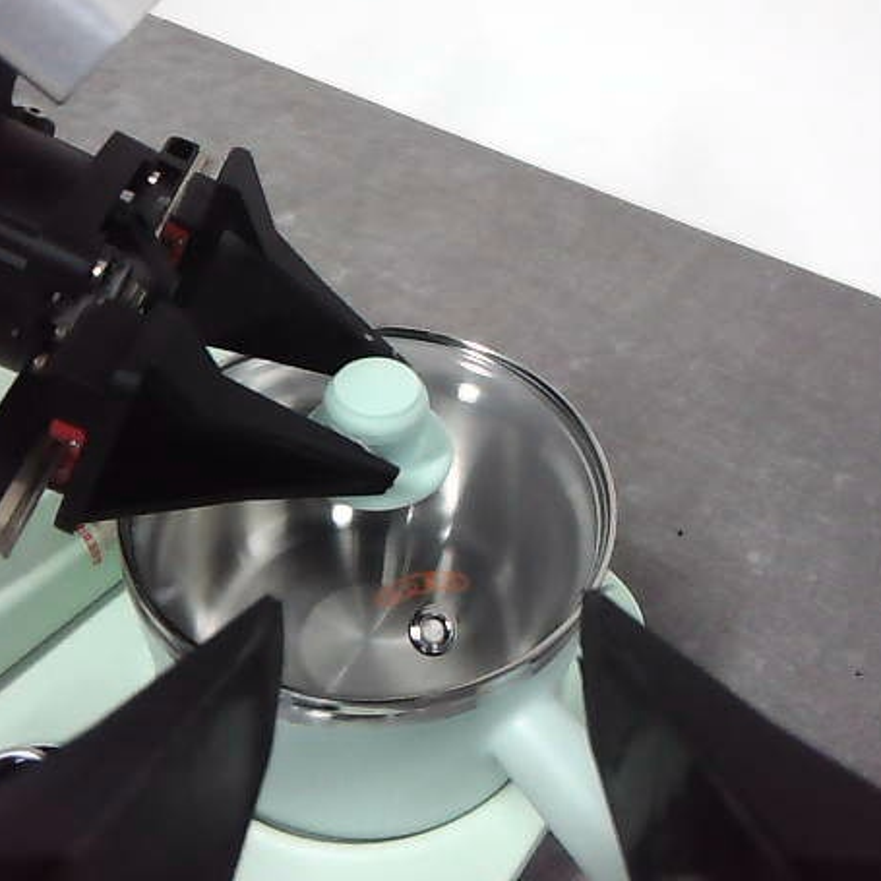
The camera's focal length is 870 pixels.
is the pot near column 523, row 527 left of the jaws nope
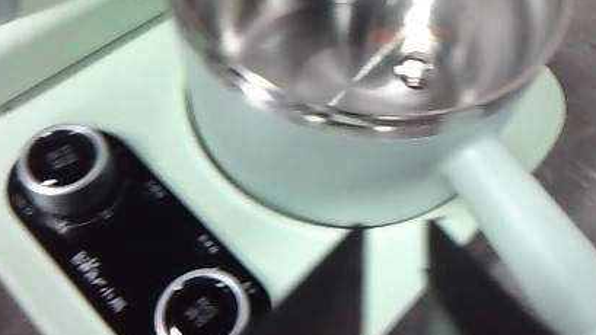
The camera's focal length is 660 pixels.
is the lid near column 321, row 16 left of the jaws yep
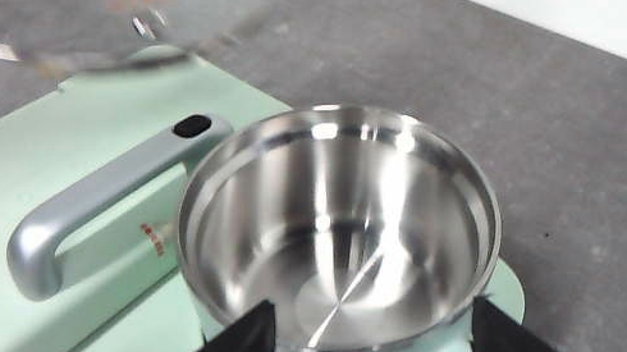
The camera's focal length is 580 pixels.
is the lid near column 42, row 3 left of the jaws yep
